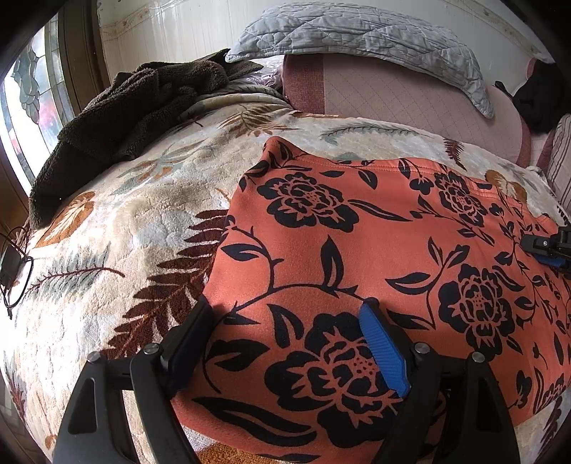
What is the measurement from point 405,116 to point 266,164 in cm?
42.6

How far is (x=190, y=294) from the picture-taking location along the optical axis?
0.141 m

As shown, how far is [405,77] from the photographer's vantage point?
32.6cm

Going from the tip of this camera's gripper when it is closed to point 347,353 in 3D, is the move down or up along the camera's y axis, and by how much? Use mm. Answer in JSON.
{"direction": "down", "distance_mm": 18}

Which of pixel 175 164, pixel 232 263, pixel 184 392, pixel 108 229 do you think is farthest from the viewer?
pixel 175 164

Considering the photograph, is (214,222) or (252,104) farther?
(252,104)

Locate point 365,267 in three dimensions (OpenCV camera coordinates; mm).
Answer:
(49, 13, 125)

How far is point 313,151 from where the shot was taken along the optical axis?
0.897 ft

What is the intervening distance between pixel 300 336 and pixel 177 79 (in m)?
0.581

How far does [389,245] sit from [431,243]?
0.120 feet

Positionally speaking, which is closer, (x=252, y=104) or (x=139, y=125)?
(x=139, y=125)

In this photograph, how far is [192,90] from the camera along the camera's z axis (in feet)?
1.276

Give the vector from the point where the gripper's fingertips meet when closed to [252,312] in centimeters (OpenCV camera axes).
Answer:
(-1.6, -0.1, -2.5)

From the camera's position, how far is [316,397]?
0.081 metres

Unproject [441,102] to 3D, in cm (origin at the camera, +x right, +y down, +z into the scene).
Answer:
(37.2, -33.7, 33.3)

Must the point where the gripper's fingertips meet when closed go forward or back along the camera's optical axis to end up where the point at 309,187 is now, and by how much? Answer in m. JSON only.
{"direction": "forward", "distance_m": 0.045}

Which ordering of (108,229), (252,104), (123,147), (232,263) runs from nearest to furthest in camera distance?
1. (232,263)
2. (108,229)
3. (123,147)
4. (252,104)

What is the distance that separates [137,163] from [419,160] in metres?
0.408

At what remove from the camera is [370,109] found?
1.328 feet

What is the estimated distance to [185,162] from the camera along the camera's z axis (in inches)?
9.72

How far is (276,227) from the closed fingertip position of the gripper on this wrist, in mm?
47

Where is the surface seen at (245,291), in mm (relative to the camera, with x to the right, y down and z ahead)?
(-21, 24, 113)

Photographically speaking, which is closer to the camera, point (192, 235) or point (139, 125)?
point (192, 235)

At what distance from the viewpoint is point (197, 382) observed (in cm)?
8.1

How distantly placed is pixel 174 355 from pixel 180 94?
1.753 ft

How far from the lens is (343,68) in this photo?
0.356 meters

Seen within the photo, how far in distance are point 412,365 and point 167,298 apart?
148 millimetres
